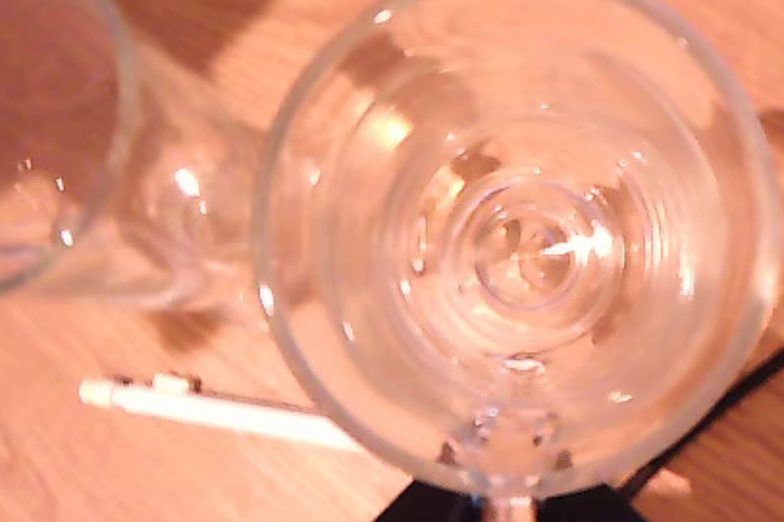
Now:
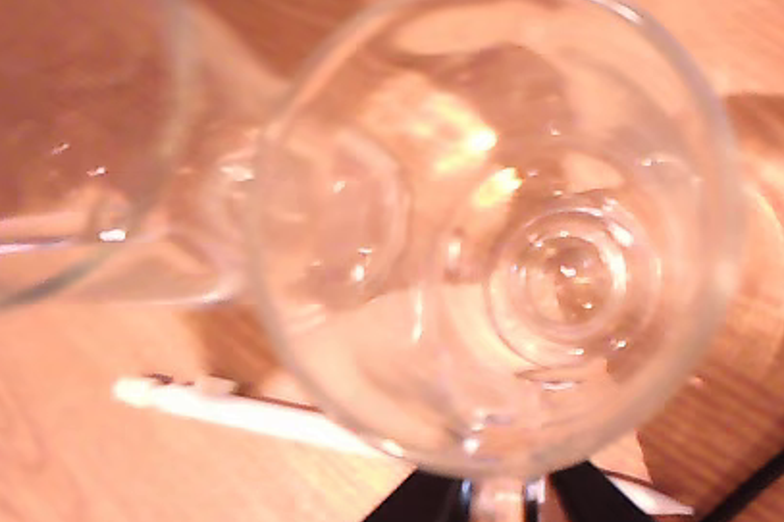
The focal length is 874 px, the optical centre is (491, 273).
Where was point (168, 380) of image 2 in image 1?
[128, 381]
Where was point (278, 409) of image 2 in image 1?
[231, 404]
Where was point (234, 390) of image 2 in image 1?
[189, 387]
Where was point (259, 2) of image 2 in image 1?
[206, 30]
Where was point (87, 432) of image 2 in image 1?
[54, 433]
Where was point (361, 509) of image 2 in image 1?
[310, 493]
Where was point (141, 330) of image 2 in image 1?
[103, 336]
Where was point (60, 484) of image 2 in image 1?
[29, 482]
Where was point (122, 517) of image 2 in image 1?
[88, 510]
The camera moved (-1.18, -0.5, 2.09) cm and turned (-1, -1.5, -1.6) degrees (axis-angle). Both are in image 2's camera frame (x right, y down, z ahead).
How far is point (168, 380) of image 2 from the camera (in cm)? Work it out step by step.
In image 1: (128, 381)
Lens distortion: small
With the camera's turn undone = (128, 381) rotated by (1, 1.5, 1.6) degrees = (153, 355)
Shift in y = 355 − 380 = -25 px
Pixels from centre = 355 − 273 = 82 px
Depth = (focal length × move down − pixels from centre × move ahead) ÷ shift = (874 × (-0.5) − 82 × 2.09) ÷ (-25) = (-437 − 171.38) ÷ (-25) = -608.38 ÷ (-25) = 24.3 cm
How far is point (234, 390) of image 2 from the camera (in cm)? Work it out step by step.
In image 1: (189, 387)
Lens distortion: small
With the camera's turn undone = (189, 387) rotated by (1, 1.5, 1.6) degrees = (212, 363)
Shift in y = 363 − 390 = -27 px
Pixels from centre = 363 − 273 = 90 px
Depth = (focal length × move down − pixels from centre × move ahead) ÷ shift = (874 × (-0.5) − 90 × 2.09) ÷ (-27) = (-437 − 188.1) ÷ (-27) = -625.1 ÷ (-27) = 23.2 cm
